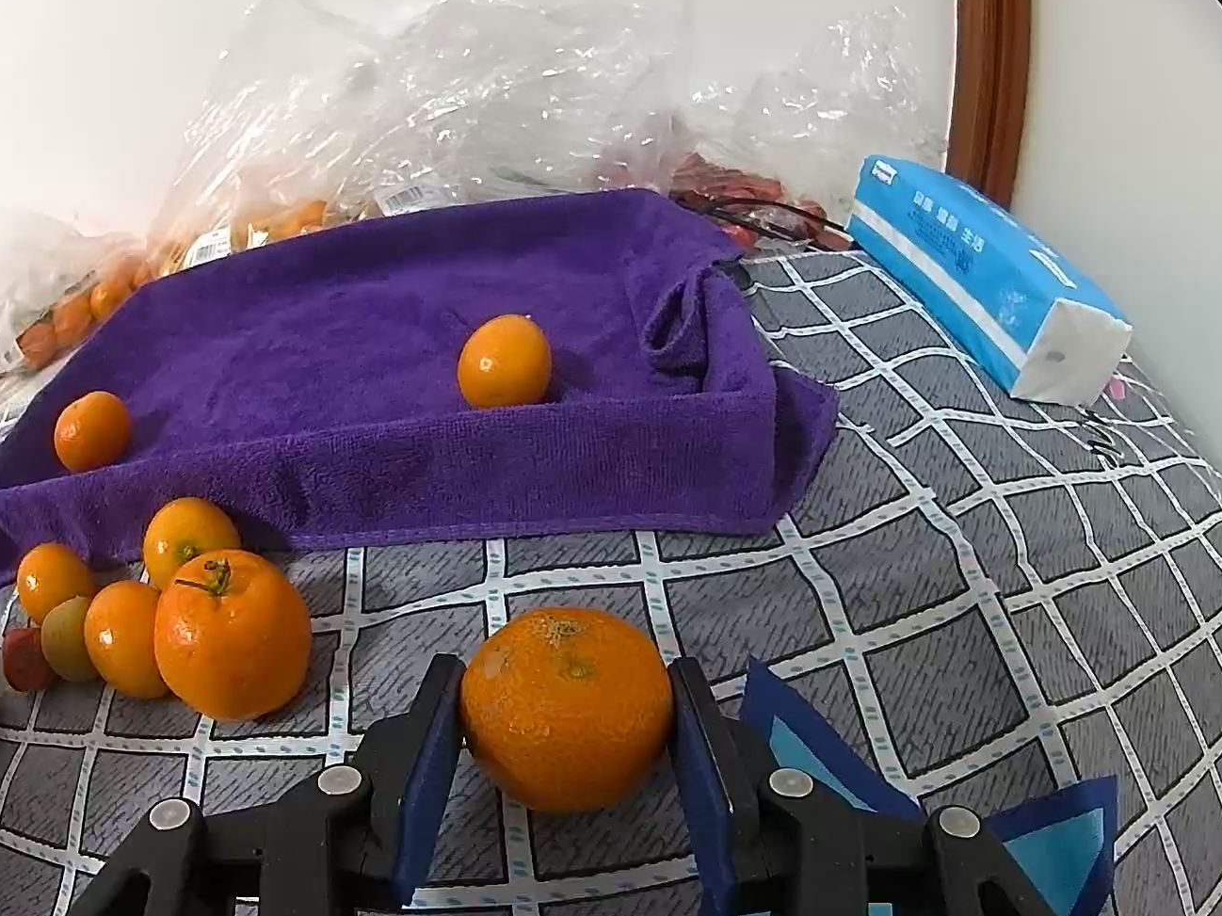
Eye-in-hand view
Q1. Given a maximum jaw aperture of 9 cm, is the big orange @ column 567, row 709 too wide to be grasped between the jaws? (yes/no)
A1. no

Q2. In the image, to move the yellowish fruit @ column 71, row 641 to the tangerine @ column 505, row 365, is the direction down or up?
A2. up

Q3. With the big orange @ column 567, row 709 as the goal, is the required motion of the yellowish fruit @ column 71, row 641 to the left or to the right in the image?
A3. right

